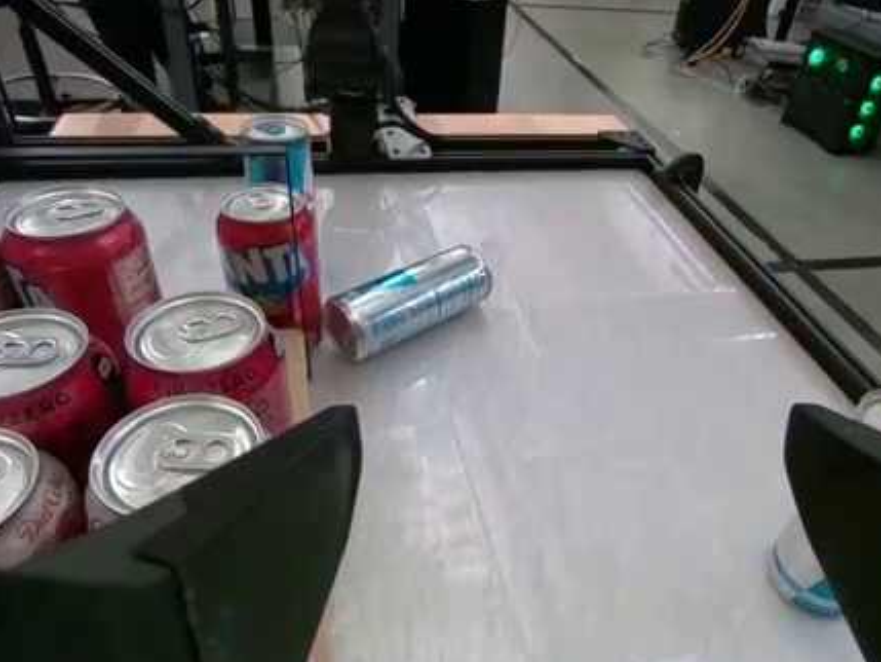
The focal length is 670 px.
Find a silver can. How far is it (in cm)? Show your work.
Pixel: (385, 311)
Edges: (329, 336), (486, 264)
Size in pixels = √((486 - 329)² + (336 - 264)²) = 173 px
Actual size ≈ 14.0 cm
Distance from the camera = focal length · actual size / size in pixels = 670 · 14.0 / 173 = 54.2 cm
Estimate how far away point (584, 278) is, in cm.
64.6
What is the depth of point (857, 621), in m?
0.090
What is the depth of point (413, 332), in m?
0.520
